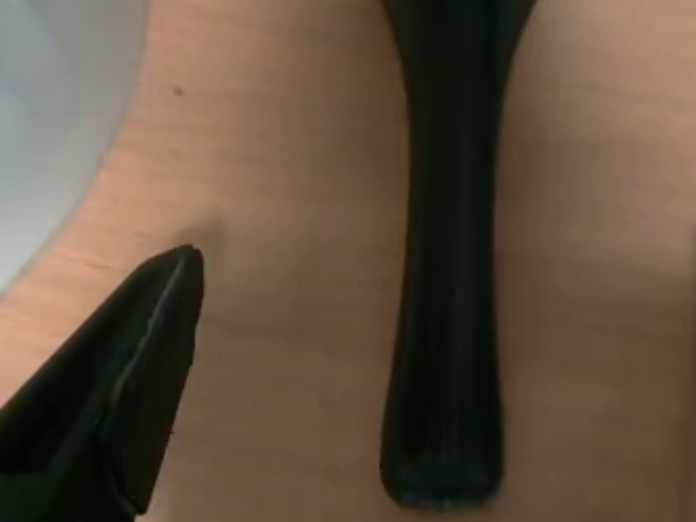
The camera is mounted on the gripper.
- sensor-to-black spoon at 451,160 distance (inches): 5.5
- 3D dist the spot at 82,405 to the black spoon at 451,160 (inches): 3.3
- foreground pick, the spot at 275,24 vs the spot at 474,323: spot at 474,323
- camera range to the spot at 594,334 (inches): 5.5
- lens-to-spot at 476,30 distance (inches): 5.6
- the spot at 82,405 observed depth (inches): 3.6
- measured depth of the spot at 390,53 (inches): 6.2
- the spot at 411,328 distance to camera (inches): 5.4
